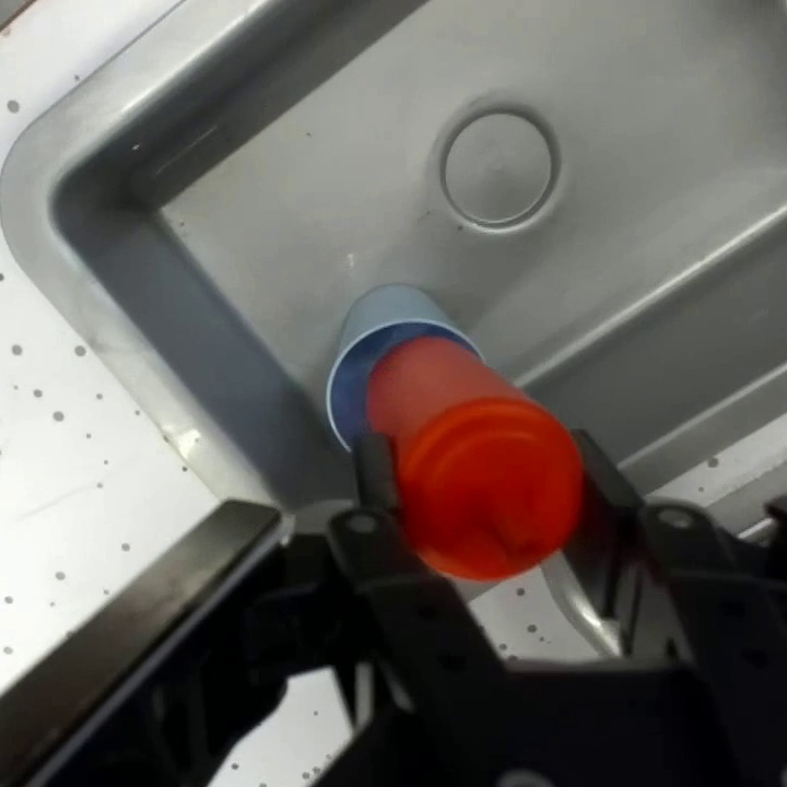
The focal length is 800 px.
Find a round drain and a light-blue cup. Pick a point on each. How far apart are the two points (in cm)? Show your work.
Round drain: pixel (496, 165), depth: about 27.3 cm
Light-blue cup: pixel (395, 315), depth: about 23.5 cm
Offset across the image: about 6.6 cm
Depth offset = 27.3 - 23.5 = 3.8 cm
Distance = sqrt(offset across the image^2 + depth offset^2) = sqrt(6.6^2 + 3.8^2) = 7.6 cm
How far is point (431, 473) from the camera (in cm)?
14.2
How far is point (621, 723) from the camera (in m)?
0.088
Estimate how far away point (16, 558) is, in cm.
25.3
